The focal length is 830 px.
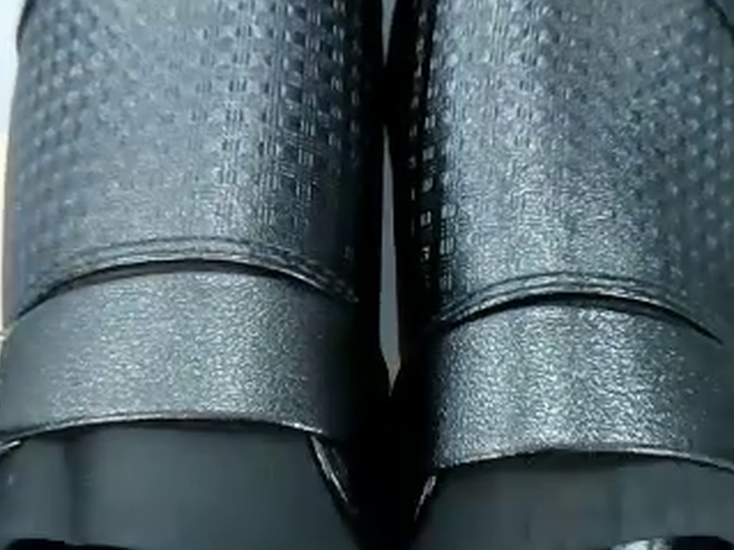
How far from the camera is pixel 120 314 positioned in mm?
115

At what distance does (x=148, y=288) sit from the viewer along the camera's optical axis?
0.383 feet

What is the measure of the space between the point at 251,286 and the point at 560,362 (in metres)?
0.045

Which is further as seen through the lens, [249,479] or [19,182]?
[19,182]

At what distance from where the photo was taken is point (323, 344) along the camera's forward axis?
120 millimetres

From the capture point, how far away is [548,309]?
11.7 cm

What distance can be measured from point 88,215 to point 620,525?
89mm

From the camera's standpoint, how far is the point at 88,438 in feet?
0.355

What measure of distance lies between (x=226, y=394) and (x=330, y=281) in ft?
0.081

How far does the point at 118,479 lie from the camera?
10.5cm

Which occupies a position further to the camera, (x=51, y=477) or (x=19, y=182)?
(x=19, y=182)

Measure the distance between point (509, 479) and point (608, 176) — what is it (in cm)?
4.8

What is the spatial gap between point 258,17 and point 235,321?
0.050 metres

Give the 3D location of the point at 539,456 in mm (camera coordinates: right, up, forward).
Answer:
(23, -25, 109)

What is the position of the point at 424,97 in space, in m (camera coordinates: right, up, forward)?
(0.010, 0.030, 0.140)

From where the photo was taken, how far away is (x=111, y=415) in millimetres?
108

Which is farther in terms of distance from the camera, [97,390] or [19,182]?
[19,182]

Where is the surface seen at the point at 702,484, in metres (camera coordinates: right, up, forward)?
(0.046, -0.029, 0.107)

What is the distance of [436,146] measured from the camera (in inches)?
5.33

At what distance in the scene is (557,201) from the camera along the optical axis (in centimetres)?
12.2

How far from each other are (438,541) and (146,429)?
0.042 m
